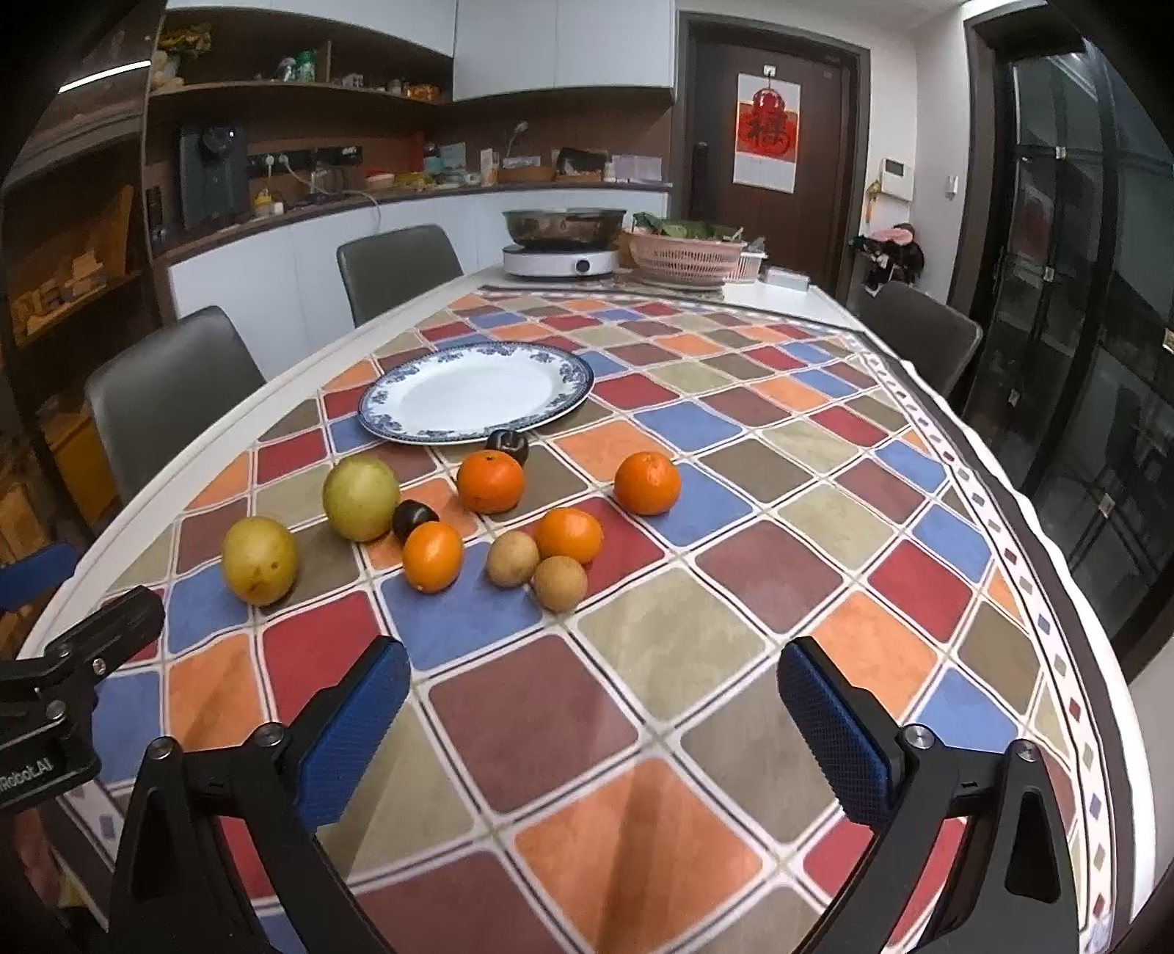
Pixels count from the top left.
Tell me the distance between the camera and the orange at (x=646, y=478). A rough figure will do. Spell it out.
two hundred fifty-six millimetres

What width must the gripper clear to close on the kiwi at (x=560, y=581)? A rough figure will do. Spell it out.
twenty-six millimetres

What width must the gripper clear to close on the orange at (x=646, y=478)? A rough figure will do. Spell it out.
thirty-eight millimetres

Of the blue-and-white plate and the kiwi at (x=560, y=581), which has the smaller depth?
the kiwi

